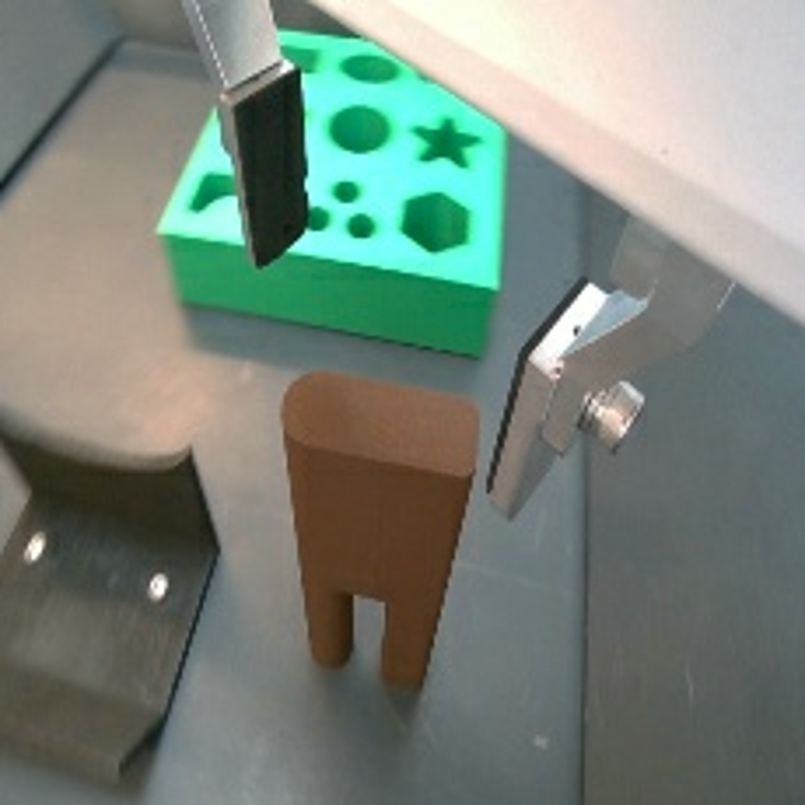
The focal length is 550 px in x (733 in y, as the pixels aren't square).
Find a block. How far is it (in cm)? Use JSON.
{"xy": [383, 474], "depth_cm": 16.8}
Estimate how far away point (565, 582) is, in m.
0.312
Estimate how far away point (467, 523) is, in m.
0.328
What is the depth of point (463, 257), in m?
0.359
